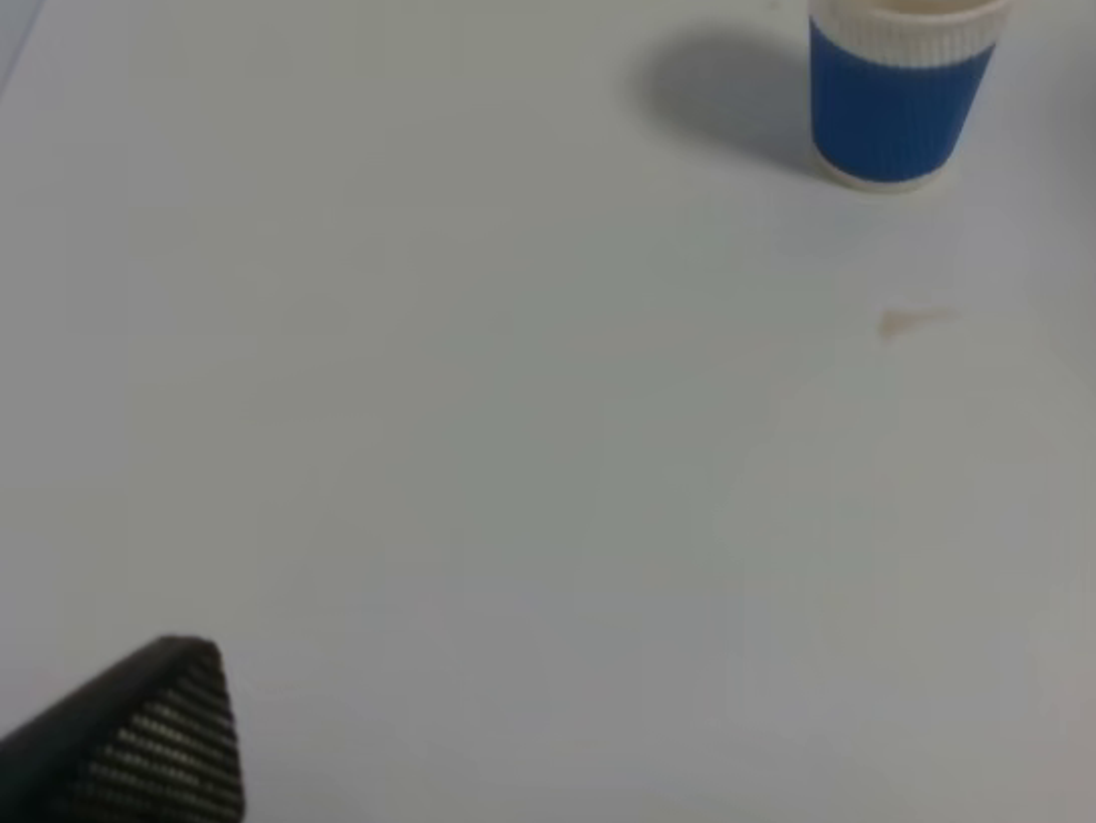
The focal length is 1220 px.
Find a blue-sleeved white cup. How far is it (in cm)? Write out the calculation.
Position in the image: (908, 21)
Edge pixels: (811, 70), (984, 70)
Size in the image = 984 − 811 = 173 px
True size ≈ 6.1 cm
Depth = focal length × true size ÷ size in the image = 1220 × 6.1 ÷ 173 = 43.0 cm
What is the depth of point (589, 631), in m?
0.375
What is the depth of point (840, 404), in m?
0.427
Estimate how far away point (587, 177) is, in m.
0.496
